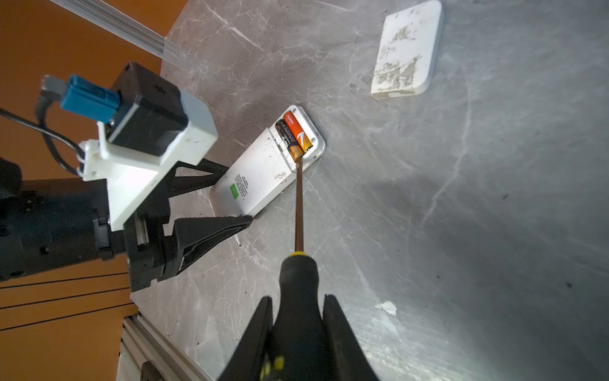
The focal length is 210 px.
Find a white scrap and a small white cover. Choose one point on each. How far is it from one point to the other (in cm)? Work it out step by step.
White scrap: at (386, 307), depth ≈ 13.9 cm
Small white cover: at (407, 49), depth ≈ 14.2 cm
Offset across the image ≈ 16.0 cm
Depth offset = 14.2 - 13.9 = 0.3 cm
Total distance = sqrt(offset across the image^2 + depth offset^2) = sqrt(16.0^2 + 0.3^2) = 16.0 cm
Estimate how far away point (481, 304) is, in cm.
10.9
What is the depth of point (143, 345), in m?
0.428
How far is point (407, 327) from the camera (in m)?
0.130
